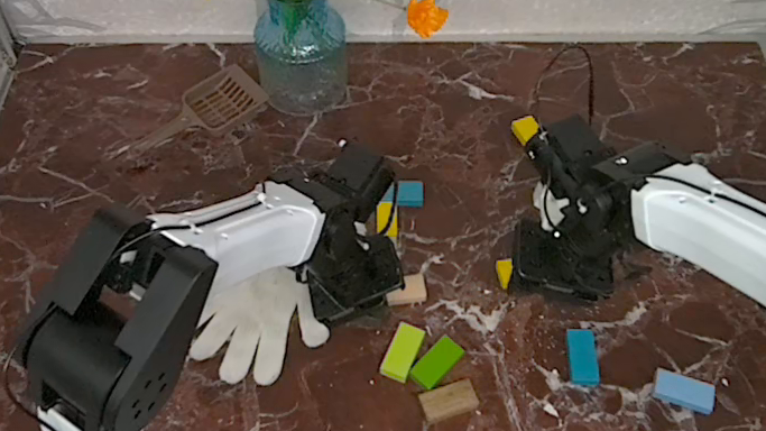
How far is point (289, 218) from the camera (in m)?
0.67
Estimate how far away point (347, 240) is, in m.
0.77
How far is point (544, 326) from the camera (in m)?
0.95
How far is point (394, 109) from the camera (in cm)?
115.5
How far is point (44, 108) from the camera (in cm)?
115.6
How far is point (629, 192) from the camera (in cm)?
65.6
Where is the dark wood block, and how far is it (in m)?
(455, 399), 0.882 m
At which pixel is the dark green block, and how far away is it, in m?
(435, 366), 0.907 m
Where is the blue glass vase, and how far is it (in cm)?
(304, 75), 106.8 cm
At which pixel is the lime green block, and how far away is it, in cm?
(406, 341), 92.5 cm
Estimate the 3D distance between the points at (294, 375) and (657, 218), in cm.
45.6
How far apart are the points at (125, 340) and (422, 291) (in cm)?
49.7
